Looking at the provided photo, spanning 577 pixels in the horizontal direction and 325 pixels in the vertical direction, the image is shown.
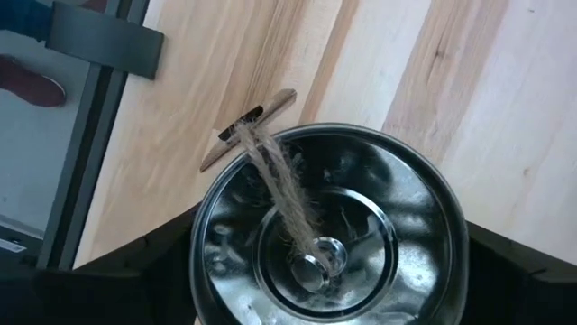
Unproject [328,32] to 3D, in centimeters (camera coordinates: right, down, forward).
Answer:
(2.1, -7.1, 15.7)

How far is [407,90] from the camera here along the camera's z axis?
0.160 meters

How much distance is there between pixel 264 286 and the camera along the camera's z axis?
0.076 meters

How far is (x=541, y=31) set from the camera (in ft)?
0.507

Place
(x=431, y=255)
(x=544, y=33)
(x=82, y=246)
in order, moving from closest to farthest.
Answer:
1. (x=431, y=255)
2. (x=544, y=33)
3. (x=82, y=246)

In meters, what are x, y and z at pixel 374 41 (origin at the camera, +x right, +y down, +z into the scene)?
(0.046, -0.066, 0.157)

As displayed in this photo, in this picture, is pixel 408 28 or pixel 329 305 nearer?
pixel 329 305

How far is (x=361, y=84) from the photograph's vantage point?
0.525 feet

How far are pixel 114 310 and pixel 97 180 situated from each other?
0.483ft

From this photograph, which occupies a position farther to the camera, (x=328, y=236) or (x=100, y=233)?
(x=100, y=233)

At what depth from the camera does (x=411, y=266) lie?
7.4 centimetres

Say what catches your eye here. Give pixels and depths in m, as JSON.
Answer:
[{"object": "small wooden stick", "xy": [279, 103], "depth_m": 0.162}, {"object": "dark frame rail", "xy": [88, 144], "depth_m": 0.167}, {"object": "shiny silver candle stick holder", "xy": [329, 229], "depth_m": 0.075}]

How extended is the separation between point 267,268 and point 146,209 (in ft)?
0.408

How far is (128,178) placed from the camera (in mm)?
170

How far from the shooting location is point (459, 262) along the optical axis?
0.074 meters

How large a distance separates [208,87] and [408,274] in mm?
136

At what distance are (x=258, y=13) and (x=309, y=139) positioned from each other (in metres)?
0.112

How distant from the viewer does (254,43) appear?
6.25 inches
